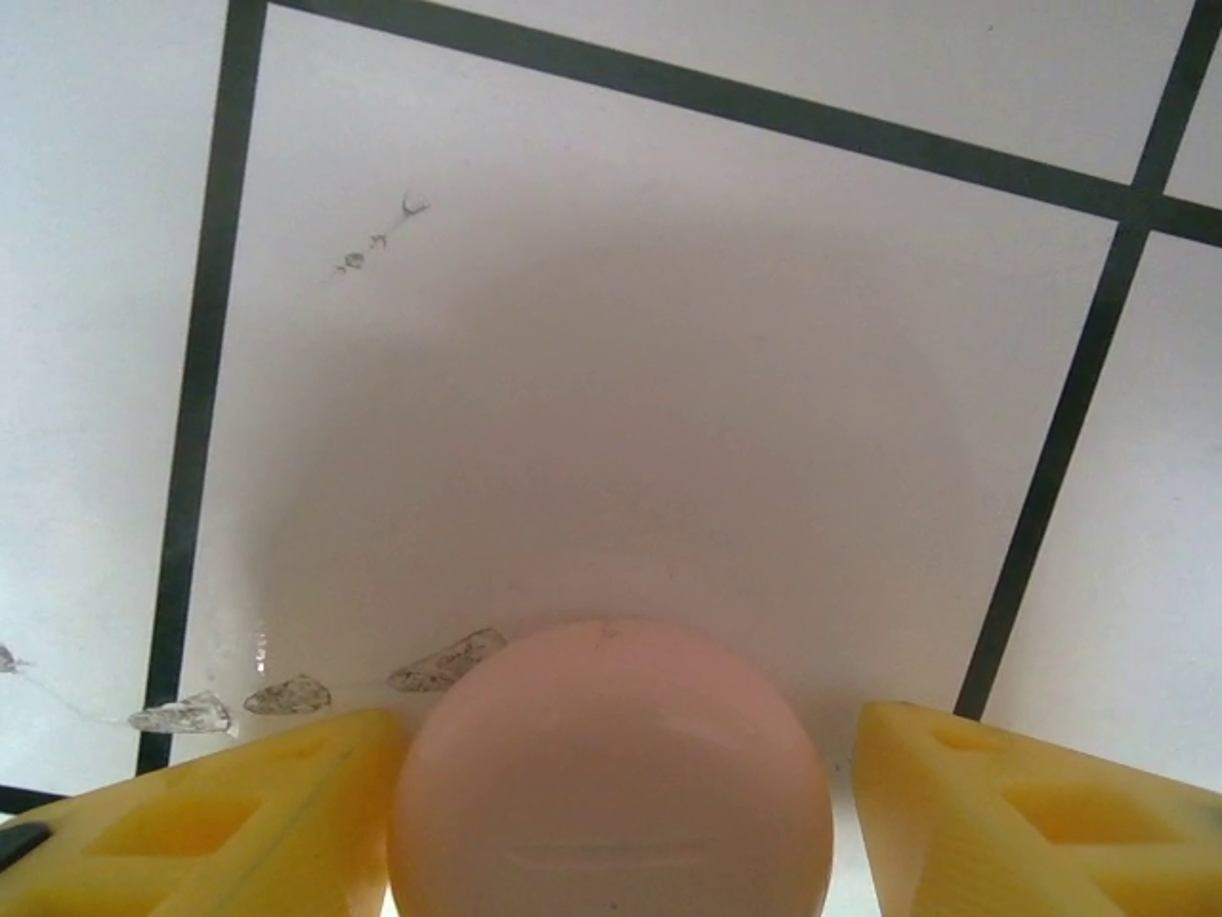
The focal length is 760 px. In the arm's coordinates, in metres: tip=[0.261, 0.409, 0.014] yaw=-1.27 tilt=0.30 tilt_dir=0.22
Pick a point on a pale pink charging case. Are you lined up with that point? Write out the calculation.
Pale pink charging case: pixel (613, 768)
Spot straight below the gripper: (627, 744)
Offset right in the picture ≈ -0.001 m
Offset up in the picture ≈ 0.006 m (as if seen from straight overhead; perspective puts the point's pixel below the landing spot)
Picture right, in the arm's axes = (cos(yaw), sin(yaw)) = (cos(-1.27), sin(-1.27)) = (0.296, -0.955)
Picture up, in the arm's axes = (-sin(yaw), cos(yaw)) = (0.955, 0.296)
Move = offset right × picture right + offset up × picture up = -0.001 × (0.296, -0.955) + 0.006 × (0.955, 0.296) = (0.005, 0.003) m
Target = tip + move = (0.261, 0.409) + (0.005, 0.003) = (0.266, 0.412) m
Length of the move = √(0.005² + 0.003²) = 0.006 m
Lined up (within 0.02 m)? 0.006 < 0.02, so yes
